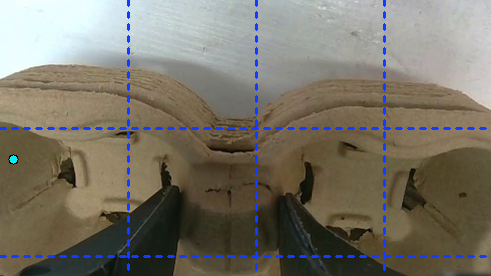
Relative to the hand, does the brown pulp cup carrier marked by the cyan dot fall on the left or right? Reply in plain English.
Relative to the end effector, the brown pulp cup carrier marked by the cyan dot falls on the left.

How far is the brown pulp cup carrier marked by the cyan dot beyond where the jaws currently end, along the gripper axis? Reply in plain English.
Counting only the direction the gripper points, the brown pulp cup carrier marked by the cyan dot is ahead of the jaw tips by 0.6 inches.

